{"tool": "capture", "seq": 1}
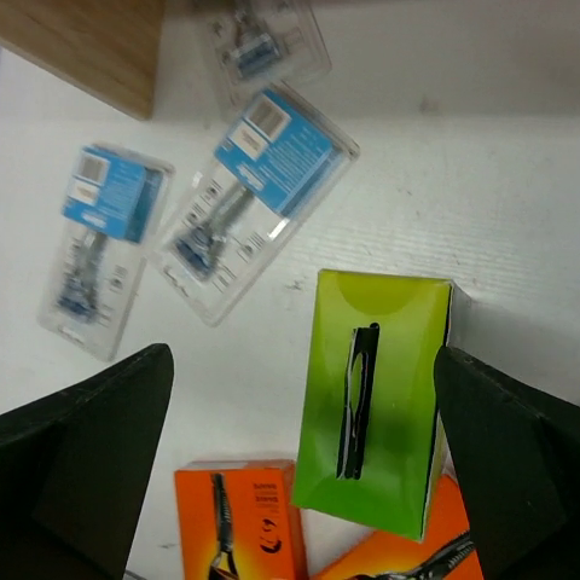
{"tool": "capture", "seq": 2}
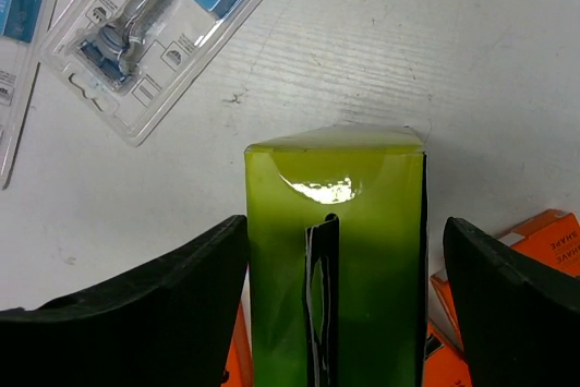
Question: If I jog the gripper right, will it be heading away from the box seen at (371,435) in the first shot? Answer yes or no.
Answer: No

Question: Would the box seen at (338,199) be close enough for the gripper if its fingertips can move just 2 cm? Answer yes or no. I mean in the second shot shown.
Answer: No

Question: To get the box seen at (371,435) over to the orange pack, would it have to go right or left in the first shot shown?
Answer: left

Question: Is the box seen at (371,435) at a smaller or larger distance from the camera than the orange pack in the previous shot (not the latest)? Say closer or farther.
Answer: closer

